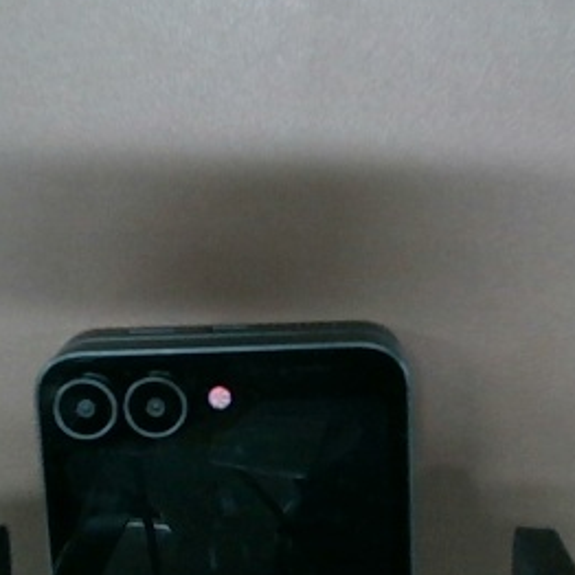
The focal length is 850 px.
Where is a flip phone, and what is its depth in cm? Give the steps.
Pixel: (227, 549)
Opposite edges: (49, 538), (409, 524)
Apparent span = sqrt((409 - 49)^2 + (538 - 524)^2) = 360 px
Actual span ≈ 6.7 cm
Distance = focal length * actual span / apparent span = 850 * 6.7 / 360 = 15.8 cm
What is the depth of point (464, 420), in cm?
17.6
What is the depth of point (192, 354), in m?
0.153
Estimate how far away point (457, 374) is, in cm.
17.4
